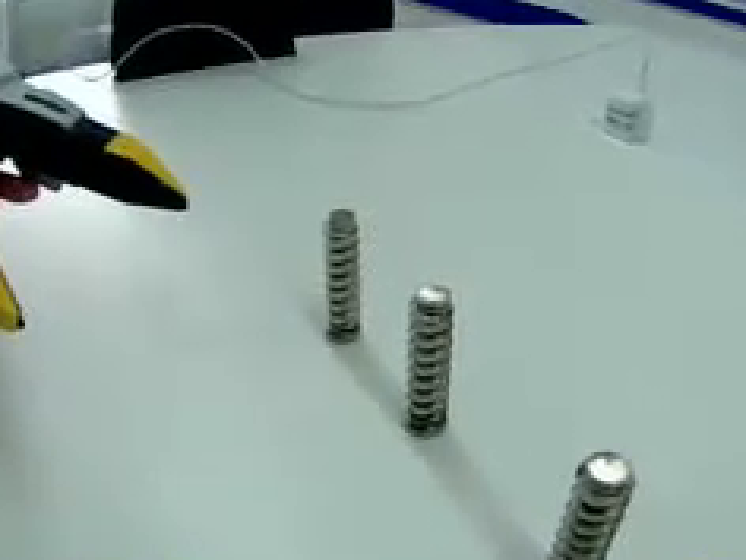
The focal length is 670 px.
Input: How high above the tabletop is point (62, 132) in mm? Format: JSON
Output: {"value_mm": 91}
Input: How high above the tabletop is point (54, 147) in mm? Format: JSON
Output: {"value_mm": 84}
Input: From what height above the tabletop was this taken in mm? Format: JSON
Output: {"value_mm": 176}
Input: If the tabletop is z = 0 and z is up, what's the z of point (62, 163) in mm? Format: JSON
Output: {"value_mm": 76}
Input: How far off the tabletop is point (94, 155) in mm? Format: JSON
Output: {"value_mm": 80}
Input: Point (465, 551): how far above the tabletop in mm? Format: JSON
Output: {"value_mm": 0}
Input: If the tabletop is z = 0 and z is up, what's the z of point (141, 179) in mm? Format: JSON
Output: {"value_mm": 70}
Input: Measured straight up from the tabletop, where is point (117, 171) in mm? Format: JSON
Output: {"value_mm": 73}
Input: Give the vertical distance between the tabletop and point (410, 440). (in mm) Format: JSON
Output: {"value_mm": 0}
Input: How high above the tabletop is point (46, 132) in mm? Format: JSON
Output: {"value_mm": 91}
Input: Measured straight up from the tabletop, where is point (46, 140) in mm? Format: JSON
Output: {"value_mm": 88}
